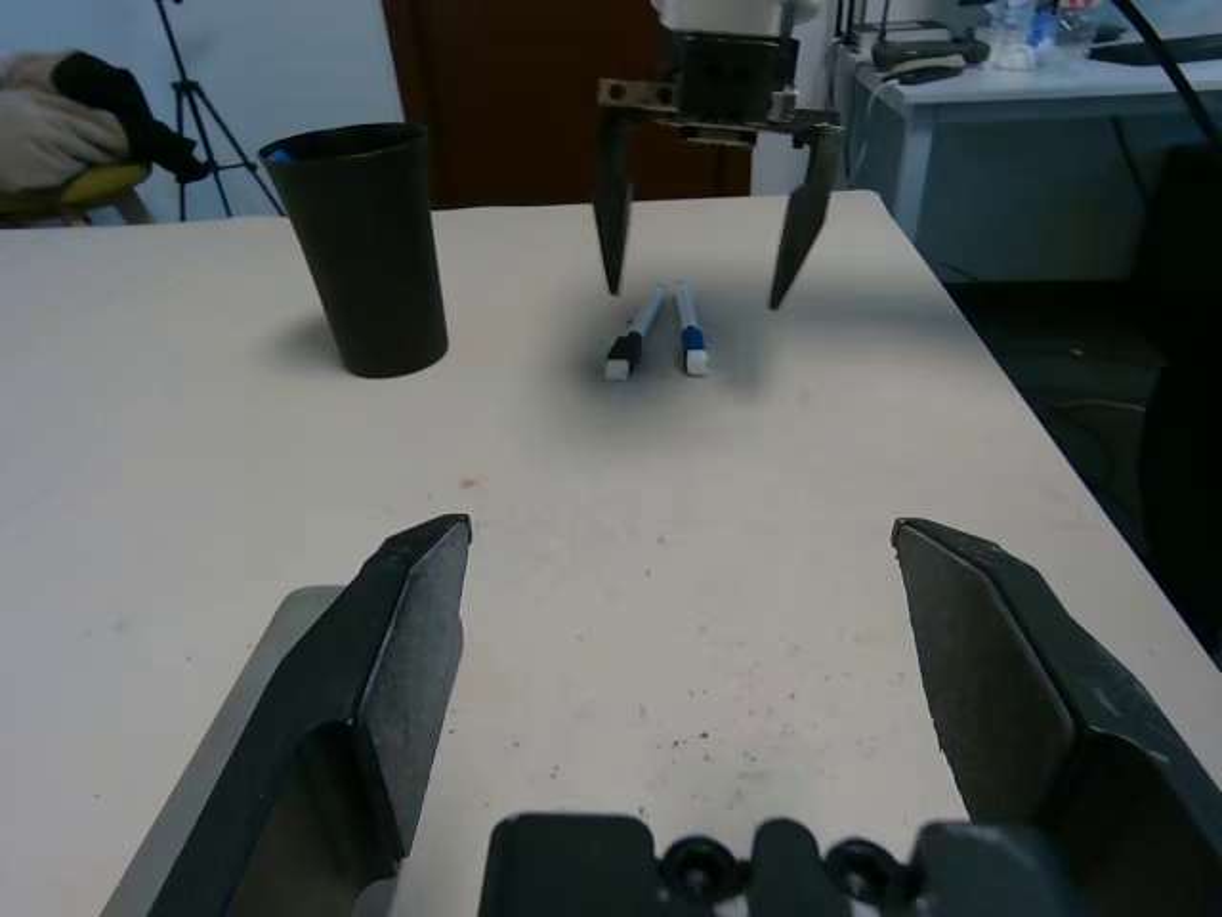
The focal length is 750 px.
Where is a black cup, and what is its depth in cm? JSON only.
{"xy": [350, 182], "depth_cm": 33.2}
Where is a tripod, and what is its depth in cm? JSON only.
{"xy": [188, 94], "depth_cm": 189.3}
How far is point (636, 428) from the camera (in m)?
0.339
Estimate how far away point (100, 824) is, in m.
0.197
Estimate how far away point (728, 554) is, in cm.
26.5
